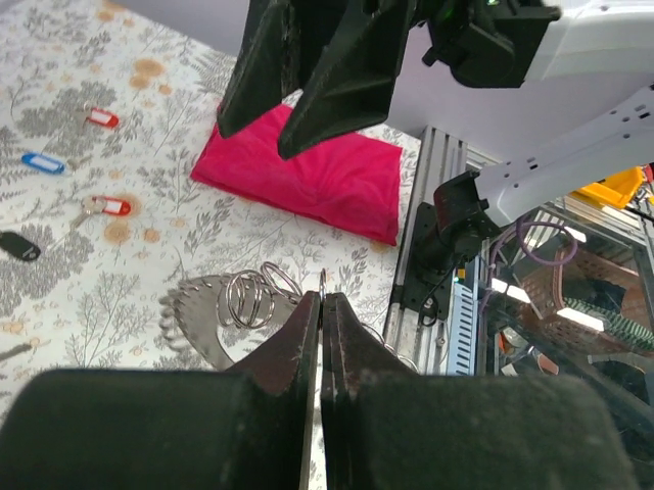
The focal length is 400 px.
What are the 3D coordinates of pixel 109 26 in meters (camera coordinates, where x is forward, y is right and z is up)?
(0.665, -0.372, 0.380)

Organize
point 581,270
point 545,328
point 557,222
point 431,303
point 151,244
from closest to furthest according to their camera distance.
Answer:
point 151,244 < point 431,303 < point 545,328 < point 581,270 < point 557,222

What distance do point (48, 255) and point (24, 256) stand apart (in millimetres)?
22

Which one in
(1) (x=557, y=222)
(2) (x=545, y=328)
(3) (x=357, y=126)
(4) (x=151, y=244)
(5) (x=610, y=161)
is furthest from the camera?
(1) (x=557, y=222)

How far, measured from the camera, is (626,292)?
72.4 cm

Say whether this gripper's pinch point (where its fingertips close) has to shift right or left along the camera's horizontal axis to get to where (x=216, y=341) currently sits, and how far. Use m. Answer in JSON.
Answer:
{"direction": "left", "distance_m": 0.125}

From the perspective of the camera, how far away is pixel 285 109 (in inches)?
25.66

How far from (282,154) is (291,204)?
375 mm

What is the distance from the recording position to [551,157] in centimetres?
43.4

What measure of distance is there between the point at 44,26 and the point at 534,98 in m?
0.827

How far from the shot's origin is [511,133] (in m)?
0.768

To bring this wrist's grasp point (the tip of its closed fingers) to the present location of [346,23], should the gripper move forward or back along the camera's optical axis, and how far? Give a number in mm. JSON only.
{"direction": "forward", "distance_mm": 38}

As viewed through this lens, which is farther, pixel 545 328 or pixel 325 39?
pixel 545 328

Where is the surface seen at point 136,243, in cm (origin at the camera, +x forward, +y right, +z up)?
(48.0, -23.4, 0.8)

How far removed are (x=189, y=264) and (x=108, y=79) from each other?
1.136ft

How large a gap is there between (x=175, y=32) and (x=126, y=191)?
0.372m

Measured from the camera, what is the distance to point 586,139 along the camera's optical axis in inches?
16.29

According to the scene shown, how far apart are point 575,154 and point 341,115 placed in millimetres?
324

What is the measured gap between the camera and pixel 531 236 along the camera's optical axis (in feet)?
2.347

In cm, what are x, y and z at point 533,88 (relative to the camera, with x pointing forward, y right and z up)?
(69.5, 36.1, 28.6)

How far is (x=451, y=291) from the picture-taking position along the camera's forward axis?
581 millimetres

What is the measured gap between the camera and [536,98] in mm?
706

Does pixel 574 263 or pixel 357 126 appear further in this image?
pixel 574 263

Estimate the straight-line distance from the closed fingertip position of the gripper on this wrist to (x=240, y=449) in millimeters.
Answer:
113

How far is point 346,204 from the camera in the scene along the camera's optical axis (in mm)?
590

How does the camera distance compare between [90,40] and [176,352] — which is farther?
[90,40]

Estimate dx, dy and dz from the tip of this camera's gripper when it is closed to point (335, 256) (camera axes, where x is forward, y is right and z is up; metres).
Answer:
(0.410, 0.012, 0.009)
